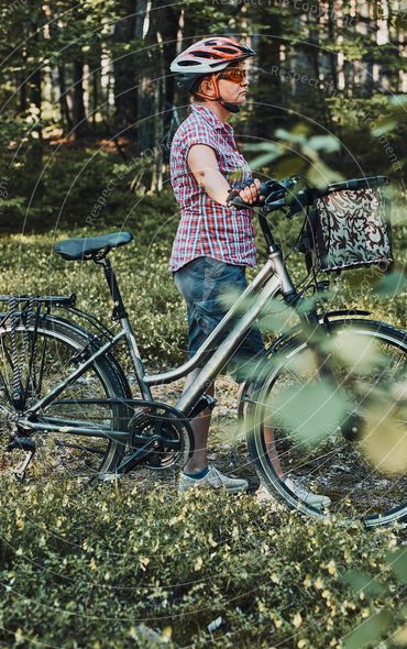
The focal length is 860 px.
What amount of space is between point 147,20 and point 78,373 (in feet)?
36.5

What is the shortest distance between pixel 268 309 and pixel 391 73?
417 inches

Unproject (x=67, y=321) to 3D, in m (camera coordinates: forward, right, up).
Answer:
(4.66, -0.74, 0.02)

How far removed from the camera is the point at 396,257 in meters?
2.25

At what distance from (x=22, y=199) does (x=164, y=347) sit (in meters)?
5.26

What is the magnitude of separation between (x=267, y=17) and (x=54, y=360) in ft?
33.8

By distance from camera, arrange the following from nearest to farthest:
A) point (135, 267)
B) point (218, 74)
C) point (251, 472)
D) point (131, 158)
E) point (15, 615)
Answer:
point (15, 615)
point (218, 74)
point (251, 472)
point (135, 267)
point (131, 158)

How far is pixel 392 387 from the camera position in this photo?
2.20m

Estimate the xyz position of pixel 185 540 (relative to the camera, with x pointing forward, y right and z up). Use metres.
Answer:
(4.13, -0.09, -1.03)

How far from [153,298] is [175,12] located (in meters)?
7.28

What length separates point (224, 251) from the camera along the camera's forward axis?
14.9 ft

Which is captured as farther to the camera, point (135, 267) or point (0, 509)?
point (135, 267)

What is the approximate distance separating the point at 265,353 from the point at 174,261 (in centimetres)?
74

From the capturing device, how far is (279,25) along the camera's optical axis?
13.8m

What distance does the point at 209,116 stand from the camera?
14.5ft

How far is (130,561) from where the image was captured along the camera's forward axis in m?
4.03

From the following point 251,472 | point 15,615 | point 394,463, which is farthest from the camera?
point 251,472

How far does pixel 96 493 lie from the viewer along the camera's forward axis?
474 cm

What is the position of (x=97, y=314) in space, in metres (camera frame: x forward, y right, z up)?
(8.39, -1.03, 0.10)

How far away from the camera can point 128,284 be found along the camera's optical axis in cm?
966

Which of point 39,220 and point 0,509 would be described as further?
point 39,220

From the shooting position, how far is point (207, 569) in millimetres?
4002

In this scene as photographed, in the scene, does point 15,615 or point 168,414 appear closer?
point 15,615
